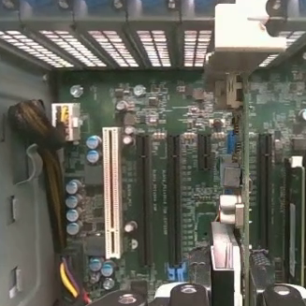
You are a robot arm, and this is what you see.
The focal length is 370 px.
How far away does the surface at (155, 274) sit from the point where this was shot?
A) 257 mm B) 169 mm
A
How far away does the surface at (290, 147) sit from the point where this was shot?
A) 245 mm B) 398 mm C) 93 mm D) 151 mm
A
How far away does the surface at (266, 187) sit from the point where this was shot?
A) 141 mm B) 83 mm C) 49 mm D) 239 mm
D
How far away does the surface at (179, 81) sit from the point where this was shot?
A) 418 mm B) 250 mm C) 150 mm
B
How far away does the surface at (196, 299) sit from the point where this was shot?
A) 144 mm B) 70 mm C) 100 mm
C
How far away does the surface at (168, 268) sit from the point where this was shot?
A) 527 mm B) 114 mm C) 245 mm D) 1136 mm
C
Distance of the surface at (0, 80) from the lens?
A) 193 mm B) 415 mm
A
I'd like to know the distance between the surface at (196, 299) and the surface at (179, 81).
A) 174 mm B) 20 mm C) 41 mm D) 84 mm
A
